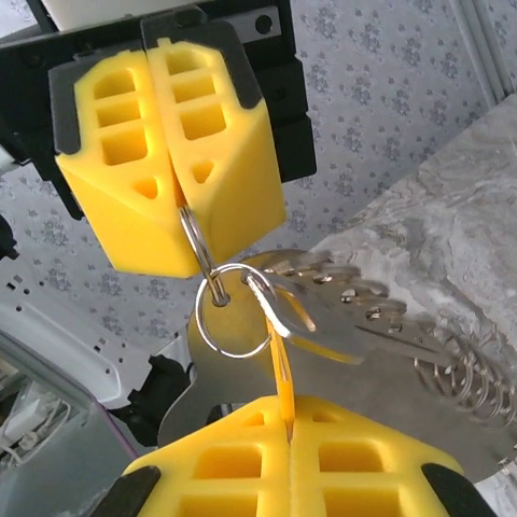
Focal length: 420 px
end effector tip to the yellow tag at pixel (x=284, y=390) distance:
13 mm
